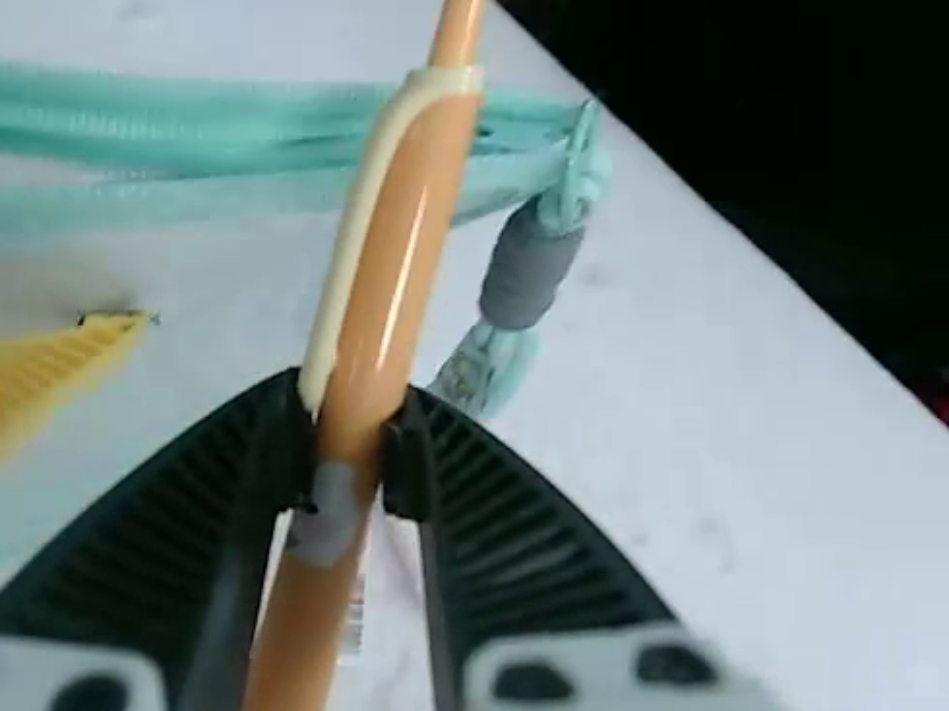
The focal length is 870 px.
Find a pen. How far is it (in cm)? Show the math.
Position in the image: (394, 245)
Edges: (311, 344), (412, 370)
Size in the image = √((412 - 311)² + (370 - 344)²) = 104 px
True size ≈ 1.6 cm
Depth = focal length × true size / size in the image = 870 × 1.6 / 104 = 13.4 cm
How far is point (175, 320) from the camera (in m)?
0.374
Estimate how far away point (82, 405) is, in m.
0.345
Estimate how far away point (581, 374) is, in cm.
42.5
